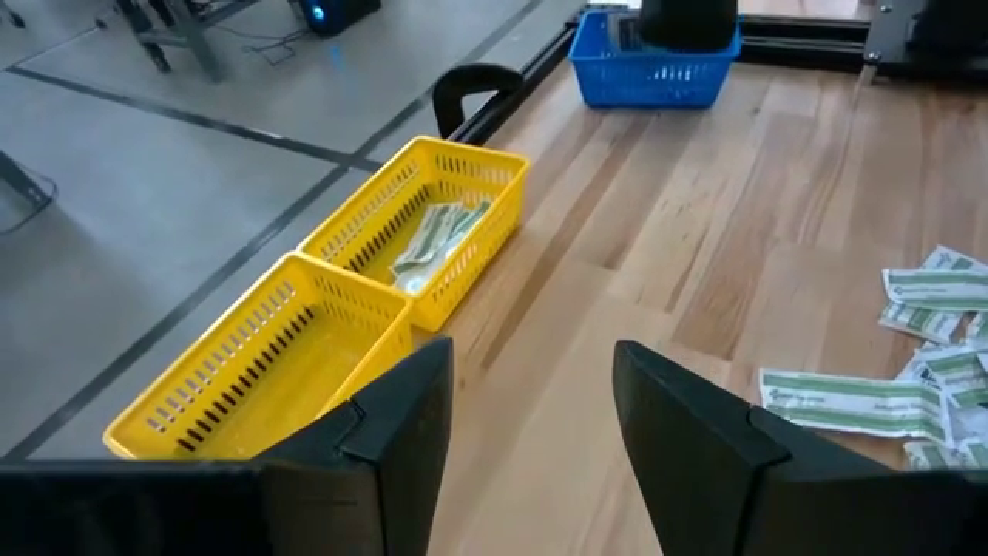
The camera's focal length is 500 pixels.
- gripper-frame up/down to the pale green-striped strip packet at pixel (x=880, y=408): Down by 9.8 centimeters.
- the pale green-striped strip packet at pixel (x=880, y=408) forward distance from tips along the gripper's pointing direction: 12.9 centimeters.
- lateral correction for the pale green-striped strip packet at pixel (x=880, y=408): Right.
